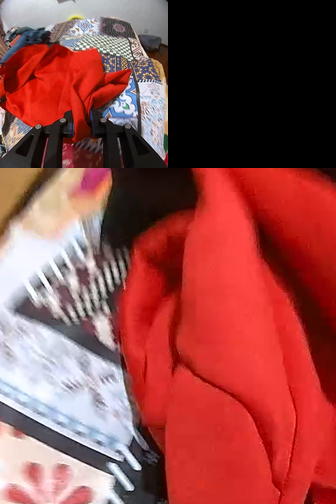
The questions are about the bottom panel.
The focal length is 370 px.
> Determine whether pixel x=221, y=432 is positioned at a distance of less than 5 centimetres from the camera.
No
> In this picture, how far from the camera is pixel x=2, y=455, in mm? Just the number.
151
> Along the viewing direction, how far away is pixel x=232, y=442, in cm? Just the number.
9
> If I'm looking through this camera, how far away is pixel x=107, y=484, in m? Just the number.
0.15
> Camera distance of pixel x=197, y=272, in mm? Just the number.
110
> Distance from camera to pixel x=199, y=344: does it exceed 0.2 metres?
No
